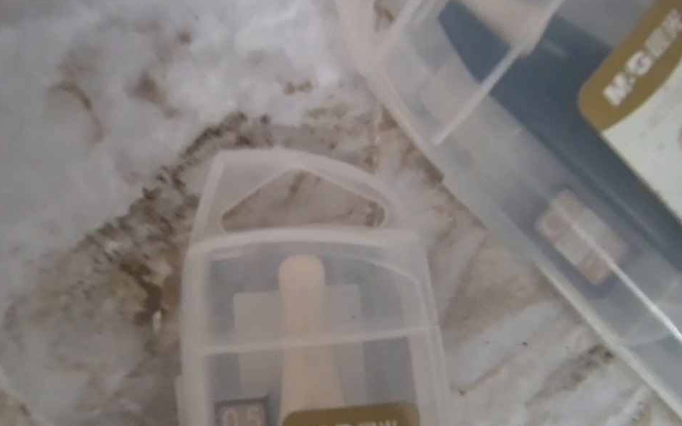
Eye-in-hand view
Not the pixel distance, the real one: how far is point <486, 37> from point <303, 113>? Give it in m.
roughly 0.036m
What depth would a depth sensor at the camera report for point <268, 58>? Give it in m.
roughly 0.094m
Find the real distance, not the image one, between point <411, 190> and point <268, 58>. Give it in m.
roughly 0.035m
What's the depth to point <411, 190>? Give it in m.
roughly 0.095m
